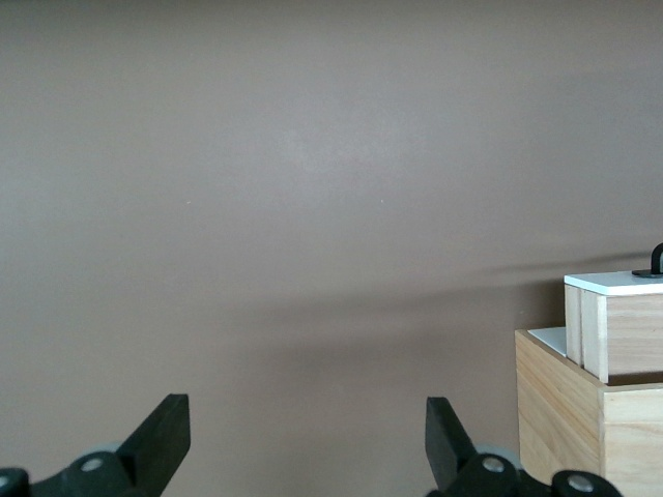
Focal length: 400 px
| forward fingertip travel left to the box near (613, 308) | 23.3 cm. |
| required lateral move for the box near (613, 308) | Right. |
